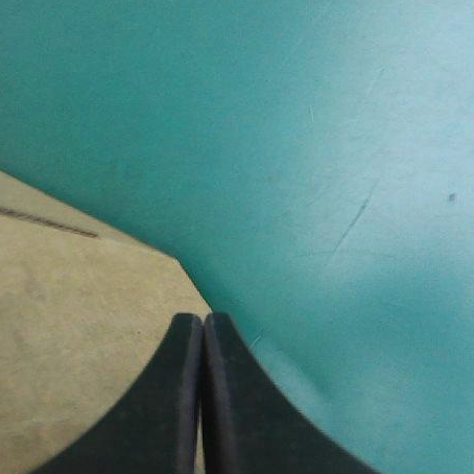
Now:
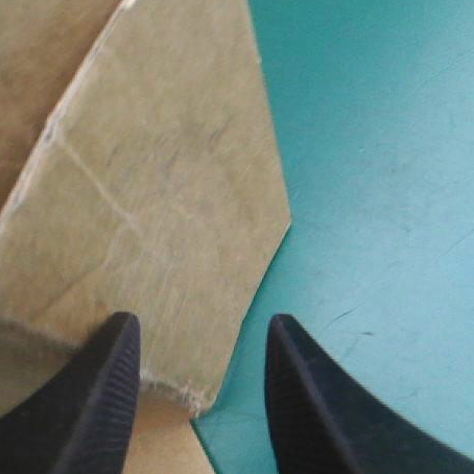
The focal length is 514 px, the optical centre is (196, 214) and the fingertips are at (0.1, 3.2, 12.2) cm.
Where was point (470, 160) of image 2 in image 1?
[335, 150]
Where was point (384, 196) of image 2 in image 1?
[267, 209]
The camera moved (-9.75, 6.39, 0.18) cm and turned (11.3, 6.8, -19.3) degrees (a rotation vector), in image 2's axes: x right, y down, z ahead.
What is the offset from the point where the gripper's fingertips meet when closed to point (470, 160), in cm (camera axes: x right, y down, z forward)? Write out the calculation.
Same point in image 1: (335, 150)
Lens distortion: small
With the camera's turn undone = (335, 150) rotated by (-11.3, -6.8, 19.3) degrees = (269, 289)
Parallax in x = 269 - 470 = -201 px
Pixels from centre = 269 - 196 = 73 px
Depth = (focal length * move right - pixels from centre * move ahead) / parallax = (514 * (-9.75) - 73 * 0.18) / (-201) = (-5011.5 - 13.14) / (-201) = -5024.64 / (-201) = 25.0 cm
Right of the camera = (x - centre x) * depth / focal length = (470 - 196) * 25.0 / 514 = 13.3 cm
Down from the camera = (y - centre y) * depth / focal length = (160 - 214) * 25.0 / 514 = -2.6 cm
From the fingertips = (right, down, depth) - fingertips = (13.3, -2.6, 25.0) - (0.1, 3.2, 12.2) = (13.2, -5.8, 12.8) cm
If I closed now, would that point be between the fingertips? no
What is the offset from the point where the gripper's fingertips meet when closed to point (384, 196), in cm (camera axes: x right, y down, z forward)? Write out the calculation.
Same point in image 1: (267, 209)
Lens distortion: small
With the camera's turn undone = (267, 209) rotated by (-11.3, -6.8, 19.3) degrees = (188, 323)
Parallax in x = 188 - 384 = -196 px
Pixels from centre = 188 - 196 = -8 px
Depth = (focal length * move right - pixels from centre * move ahead) / parallax = (514 * (-9.75) - (-8) * 0.18) / (-196) = (-5011.5 - (-1.44)) / (-196) = -5010.06 / (-196) = 25.6 cm
Right of the camera = (x - centre x) * depth / focal length = (384 - 196) * 25.6 / 514 = 9.4 cm
Down from the camera = (y - centre y) * depth / focal length = (196 - 214) * 25.6 / 514 = -0.9 cm
From the fingertips = (right, down, depth) - fingertips = (9.4, -0.9, 25.6) - (0.1, 3.2, 12.2) = (9.3, -4.1, 13.4) cm
If I closed now, would that point be between the fingertips? no
